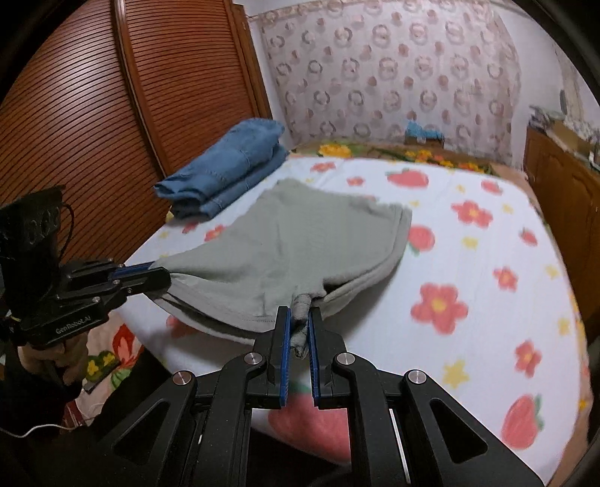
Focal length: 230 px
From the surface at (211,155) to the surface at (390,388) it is 487mm.
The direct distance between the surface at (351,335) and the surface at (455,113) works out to 2091mm.
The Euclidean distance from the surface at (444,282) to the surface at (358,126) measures 2062mm.
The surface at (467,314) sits 170mm from the camera.
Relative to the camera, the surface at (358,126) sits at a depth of 1835mm.
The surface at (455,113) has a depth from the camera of 1333mm.
